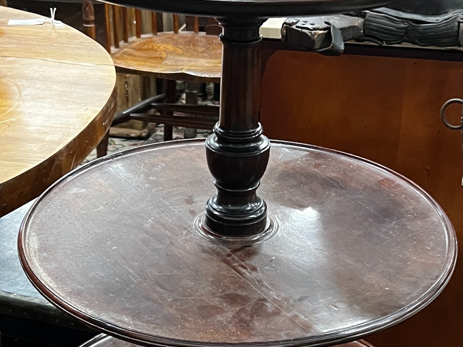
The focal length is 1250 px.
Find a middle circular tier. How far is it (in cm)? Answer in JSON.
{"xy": [239, 283], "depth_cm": 159.4}
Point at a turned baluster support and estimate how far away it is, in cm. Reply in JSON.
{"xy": [238, 137], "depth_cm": 161.1}
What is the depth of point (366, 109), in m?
2.163
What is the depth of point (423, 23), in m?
1.940
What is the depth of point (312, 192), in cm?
179.7
